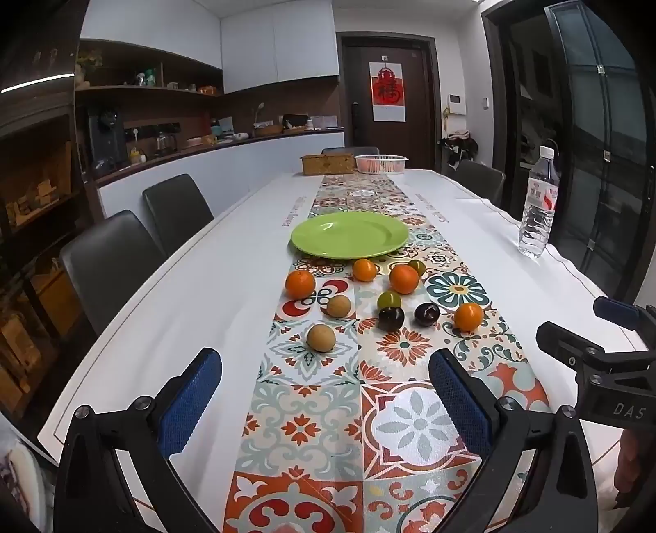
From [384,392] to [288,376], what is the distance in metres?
0.091

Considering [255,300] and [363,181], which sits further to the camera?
[363,181]

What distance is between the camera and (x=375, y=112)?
2.050 m

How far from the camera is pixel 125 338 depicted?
273 millimetres

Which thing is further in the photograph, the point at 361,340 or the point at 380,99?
the point at 380,99

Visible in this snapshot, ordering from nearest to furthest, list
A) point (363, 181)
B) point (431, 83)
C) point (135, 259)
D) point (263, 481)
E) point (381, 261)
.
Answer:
point (263, 481) < point (381, 261) < point (135, 259) < point (363, 181) < point (431, 83)

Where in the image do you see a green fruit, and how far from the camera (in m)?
[388, 300], 0.276 m

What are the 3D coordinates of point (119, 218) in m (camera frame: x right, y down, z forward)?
(-0.721, -0.210, 0.648)

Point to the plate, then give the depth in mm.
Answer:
[349, 235], 479 mm

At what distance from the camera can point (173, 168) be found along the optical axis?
104.8 cm

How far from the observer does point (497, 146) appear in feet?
4.720

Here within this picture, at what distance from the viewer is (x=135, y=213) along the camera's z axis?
816 mm

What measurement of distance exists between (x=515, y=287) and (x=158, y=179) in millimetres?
1347

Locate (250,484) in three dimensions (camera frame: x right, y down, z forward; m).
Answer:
(-0.055, 0.152, 0.135)

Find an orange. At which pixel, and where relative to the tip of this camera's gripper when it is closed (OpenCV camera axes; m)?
[300, 284], offset (-0.030, -0.028, 0.181)

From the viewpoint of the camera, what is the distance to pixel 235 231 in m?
0.573

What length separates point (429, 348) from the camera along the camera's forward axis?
0.236 meters

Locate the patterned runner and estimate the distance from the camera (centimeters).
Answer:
[312, 410], 19.3 centimeters

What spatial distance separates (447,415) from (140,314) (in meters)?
0.424

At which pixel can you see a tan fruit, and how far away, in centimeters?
(321, 337), 24.0 centimeters

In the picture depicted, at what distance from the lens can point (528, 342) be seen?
21.6cm

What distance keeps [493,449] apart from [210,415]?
22.0 centimetres
